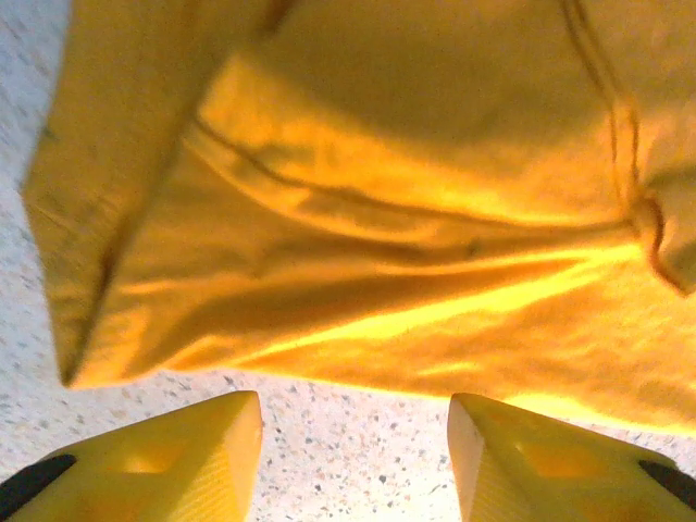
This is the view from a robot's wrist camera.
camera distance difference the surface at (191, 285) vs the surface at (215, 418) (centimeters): 6
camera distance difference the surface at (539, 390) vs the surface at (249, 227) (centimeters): 3
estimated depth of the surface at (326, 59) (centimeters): 11
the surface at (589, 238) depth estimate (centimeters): 13
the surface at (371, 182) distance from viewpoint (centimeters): 12
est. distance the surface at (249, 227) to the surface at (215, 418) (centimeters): 7
